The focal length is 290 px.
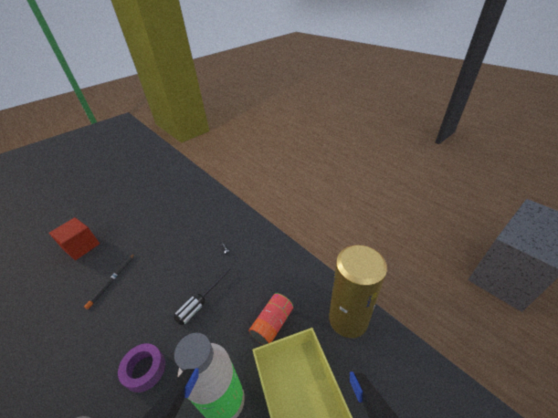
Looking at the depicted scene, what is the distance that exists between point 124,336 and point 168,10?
89.16 inches

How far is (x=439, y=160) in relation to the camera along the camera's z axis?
2.112 metres

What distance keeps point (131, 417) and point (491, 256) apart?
139.0cm

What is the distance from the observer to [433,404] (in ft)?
1.059

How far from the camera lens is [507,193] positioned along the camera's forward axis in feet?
5.935

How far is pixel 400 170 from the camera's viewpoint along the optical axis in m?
2.045

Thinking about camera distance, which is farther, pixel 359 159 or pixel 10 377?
pixel 359 159

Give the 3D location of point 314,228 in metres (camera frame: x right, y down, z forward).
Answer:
(0.205, 0.115, 1.664)

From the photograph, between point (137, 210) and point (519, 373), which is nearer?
point (137, 210)

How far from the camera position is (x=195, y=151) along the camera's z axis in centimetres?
238.2

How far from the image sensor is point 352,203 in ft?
5.925

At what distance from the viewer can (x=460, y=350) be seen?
1.133m

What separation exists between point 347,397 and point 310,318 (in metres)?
0.103

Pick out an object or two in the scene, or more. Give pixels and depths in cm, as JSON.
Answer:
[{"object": "battery", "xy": [271, 318], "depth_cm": 37.3}, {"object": "bottle", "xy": [213, 380], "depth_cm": 24.9}, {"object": "tray", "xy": [300, 385], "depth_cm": 34.0}, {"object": "screwdriver", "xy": [194, 304], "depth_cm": 40.9}, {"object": "cube", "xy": [75, 238], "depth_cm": 49.0}, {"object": "can", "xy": [355, 289], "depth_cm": 30.3}]

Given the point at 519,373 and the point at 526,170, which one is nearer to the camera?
the point at 519,373

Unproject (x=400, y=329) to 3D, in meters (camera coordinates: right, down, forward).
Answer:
(0.164, 0.163, 0.387)

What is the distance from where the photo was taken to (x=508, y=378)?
1.056m

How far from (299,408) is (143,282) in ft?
0.985
